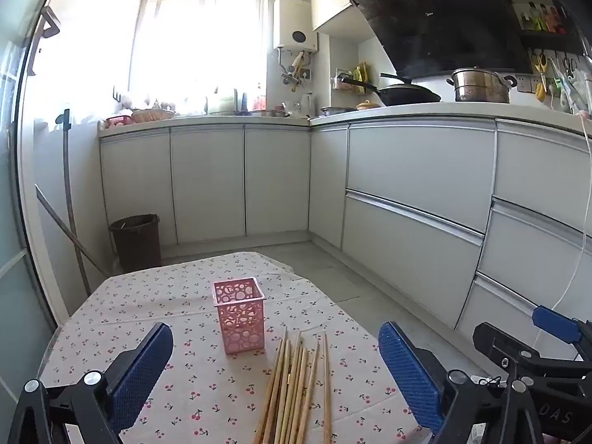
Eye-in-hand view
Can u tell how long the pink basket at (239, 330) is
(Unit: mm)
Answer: around 120 mm
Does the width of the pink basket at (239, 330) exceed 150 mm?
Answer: no
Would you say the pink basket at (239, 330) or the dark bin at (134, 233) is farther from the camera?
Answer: Farther: the dark bin
